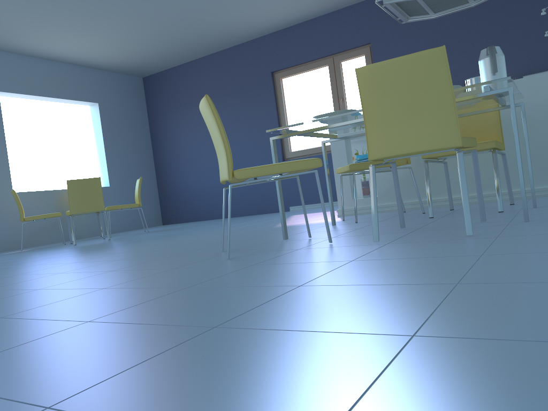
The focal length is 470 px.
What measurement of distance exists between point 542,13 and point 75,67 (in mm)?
5919

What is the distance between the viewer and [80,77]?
693 centimetres

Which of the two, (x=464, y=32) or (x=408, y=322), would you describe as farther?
(x=464, y=32)

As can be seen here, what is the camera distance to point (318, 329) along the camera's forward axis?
82 centimetres

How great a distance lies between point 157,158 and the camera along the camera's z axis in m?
7.95

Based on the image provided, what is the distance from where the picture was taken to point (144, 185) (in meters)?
7.77

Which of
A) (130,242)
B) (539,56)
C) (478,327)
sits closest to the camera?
(478,327)

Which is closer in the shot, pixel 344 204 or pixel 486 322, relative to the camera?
pixel 486 322

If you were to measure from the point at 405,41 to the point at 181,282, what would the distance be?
5.03 meters

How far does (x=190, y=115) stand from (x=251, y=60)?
1.38m

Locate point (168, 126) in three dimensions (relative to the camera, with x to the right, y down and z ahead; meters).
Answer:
(-1.73, -1.29, 7.76)

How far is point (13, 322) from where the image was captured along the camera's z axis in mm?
1238

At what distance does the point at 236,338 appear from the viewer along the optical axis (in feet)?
2.73

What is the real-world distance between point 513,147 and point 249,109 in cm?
432

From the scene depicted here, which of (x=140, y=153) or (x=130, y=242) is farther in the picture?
(x=140, y=153)

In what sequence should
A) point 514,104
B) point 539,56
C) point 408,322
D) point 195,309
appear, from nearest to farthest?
1. point 408,322
2. point 195,309
3. point 514,104
4. point 539,56

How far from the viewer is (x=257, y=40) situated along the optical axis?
674 cm

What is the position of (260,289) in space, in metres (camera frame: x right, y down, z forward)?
(-0.04, 0.22, 1.25)

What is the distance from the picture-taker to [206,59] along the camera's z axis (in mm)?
7237

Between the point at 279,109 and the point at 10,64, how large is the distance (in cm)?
352

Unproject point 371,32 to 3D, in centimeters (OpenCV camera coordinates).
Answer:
(120, -214, 588)

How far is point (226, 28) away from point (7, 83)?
2.86 meters

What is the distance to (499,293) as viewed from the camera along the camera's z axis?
0.90 m
